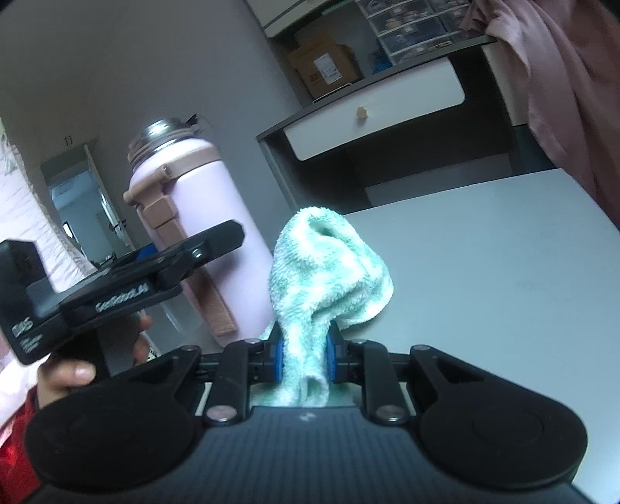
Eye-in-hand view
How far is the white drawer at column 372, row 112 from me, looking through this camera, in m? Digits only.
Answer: 0.685
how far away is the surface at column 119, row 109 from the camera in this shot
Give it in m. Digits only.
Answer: 2.079
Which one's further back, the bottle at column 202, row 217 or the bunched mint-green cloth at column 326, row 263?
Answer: bottle
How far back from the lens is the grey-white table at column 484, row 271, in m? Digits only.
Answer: 0.172
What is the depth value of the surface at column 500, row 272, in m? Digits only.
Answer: 0.162
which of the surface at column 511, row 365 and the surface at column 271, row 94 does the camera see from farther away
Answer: surface at column 271, row 94
